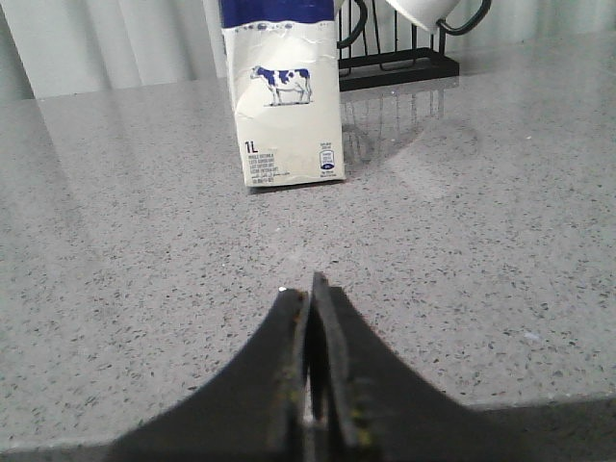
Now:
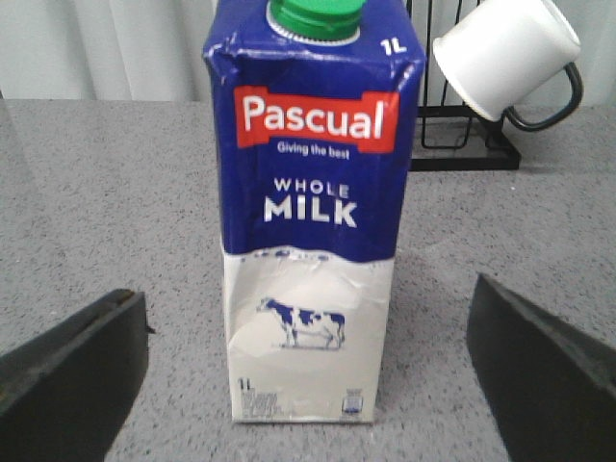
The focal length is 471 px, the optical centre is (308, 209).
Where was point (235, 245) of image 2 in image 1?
[230, 20]
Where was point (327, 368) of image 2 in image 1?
[304, 123]
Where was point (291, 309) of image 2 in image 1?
[273, 72]
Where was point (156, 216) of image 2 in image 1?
[173, 130]
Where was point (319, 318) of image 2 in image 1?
[292, 75]
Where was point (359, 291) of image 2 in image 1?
[315, 47]
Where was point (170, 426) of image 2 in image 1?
[202, 201]
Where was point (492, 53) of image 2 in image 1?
out of view
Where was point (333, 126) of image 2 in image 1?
out of view
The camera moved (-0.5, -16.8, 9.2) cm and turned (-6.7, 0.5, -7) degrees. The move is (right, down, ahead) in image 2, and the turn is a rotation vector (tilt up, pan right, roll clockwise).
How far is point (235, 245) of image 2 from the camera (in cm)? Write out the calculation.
In image 1: (230, 20)
Lens distortion: small
Corrected for the turn = (230, 20) rotated by (6.7, -0.5, 7) degrees = (250, -57)
Parallax in y = -57 − 245 = -302 px
Pixels from centre = -57 − 209 = -266 px
Depth = (focal length × move down − pixels from centre × move ahead) ÷ parallax = (471 × (-16.8) − (-266) × 9.2) ÷ (-302) = (-7912.8 − (-2447.2)) ÷ (-302) = -5465.6 ÷ (-302) = 18.1 cm
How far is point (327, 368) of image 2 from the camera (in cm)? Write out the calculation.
In image 1: (304, 123)
Lens distortion: small
Corrected for the turn = (304, 123) rotated by (6.7, -0.5, 7) degrees = (314, 65)
Parallax in y = 65 − 368 = -303 px
Pixels from centre = 65 − 209 = -144 px
Depth = (focal length × move down − pixels from centre × move ahead) ÷ parallax = (471 × (-16.8) − (-144) × 9.2) ÷ (-303) = (-7912.8 − (-1324.8)) ÷ (-303) = -6588 ÷ (-303) = 21.7 cm
